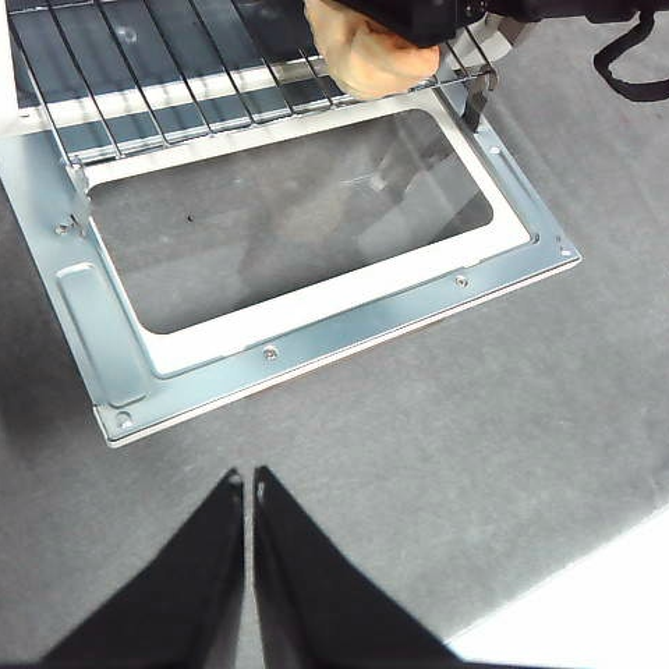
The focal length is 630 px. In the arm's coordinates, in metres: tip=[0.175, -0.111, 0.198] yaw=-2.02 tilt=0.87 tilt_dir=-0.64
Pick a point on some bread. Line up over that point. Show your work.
Bread: at (374, 63)
Going straight down, the gripper lands at: (167, 578)
Gap right in the picture ≈ 0.073 m
Gap up in the picture ≈ 0.213 m
Picture right, in the arm's axes = (cos(yaw), sin(yaw)) = (cos(-2.02), sin(-2.02)) = (-0.434, -0.901)
Picture up, in the arm's axes = (-sin(yaw), cos(yaw)) = (0.901, -0.434)
Move = gap right × picture right + gap up × picture up = 0.073 × (-0.434, -0.901) + 0.213 × (0.901, -0.434) = (0.160, -0.158) m
Target = tip + move = (0.175, -0.111) + (0.160, -0.158) = (0.335, -0.269) m
Distance to move = √(0.160² + (-0.158)²) = 0.225 m
Lined up before moving (within 0.02 m)? 0.225 ≥ 0.02, so no
